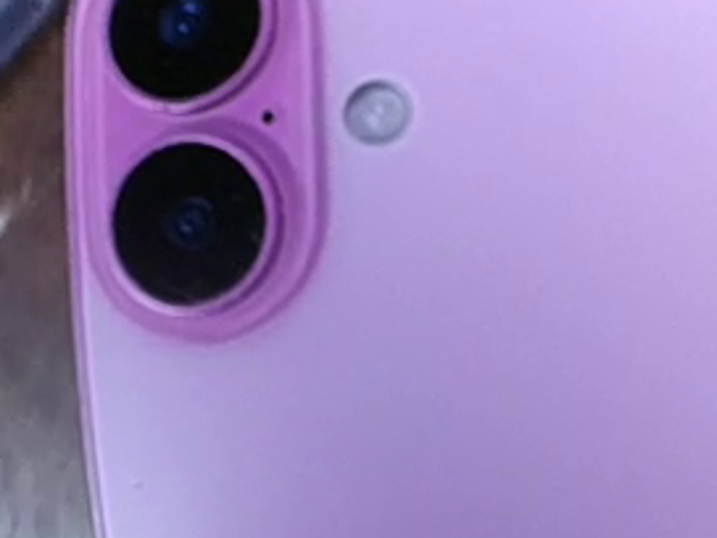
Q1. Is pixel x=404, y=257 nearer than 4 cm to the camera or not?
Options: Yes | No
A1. No

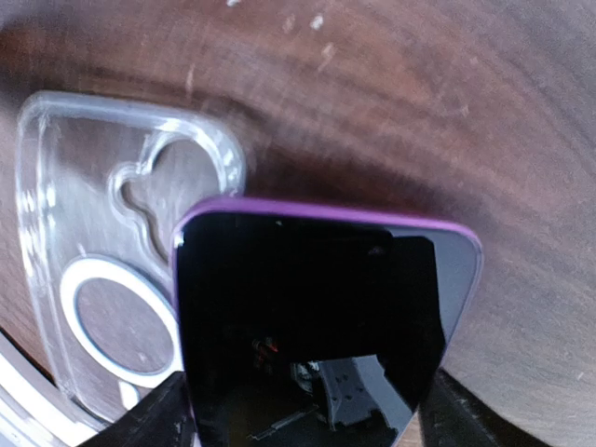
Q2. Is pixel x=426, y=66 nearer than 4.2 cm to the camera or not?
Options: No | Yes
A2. No

